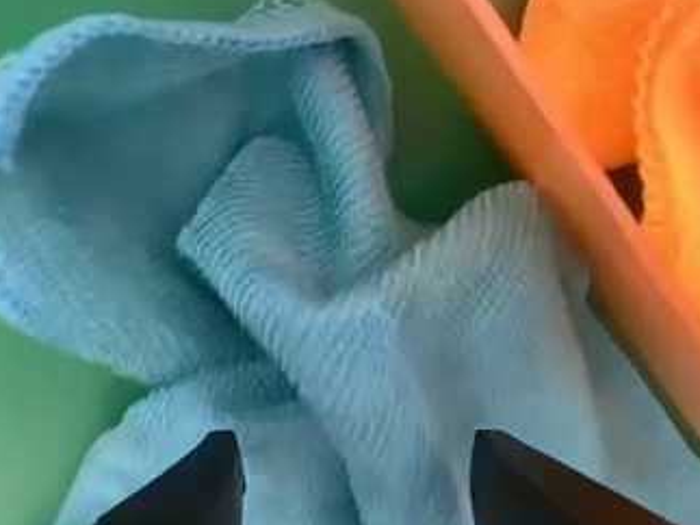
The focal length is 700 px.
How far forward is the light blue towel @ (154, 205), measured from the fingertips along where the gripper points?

~0.034 m

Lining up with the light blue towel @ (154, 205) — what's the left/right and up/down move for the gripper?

0.037 m left, 0.034 m up

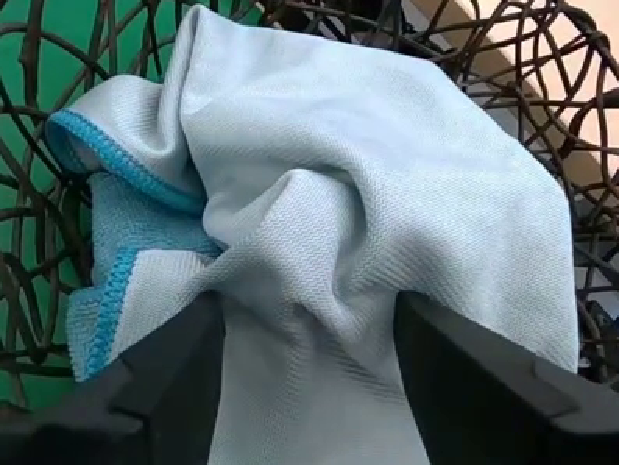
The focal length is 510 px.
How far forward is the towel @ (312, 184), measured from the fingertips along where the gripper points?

~0.011 m

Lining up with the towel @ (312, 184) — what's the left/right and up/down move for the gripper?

0.001 m right, 0.028 m up

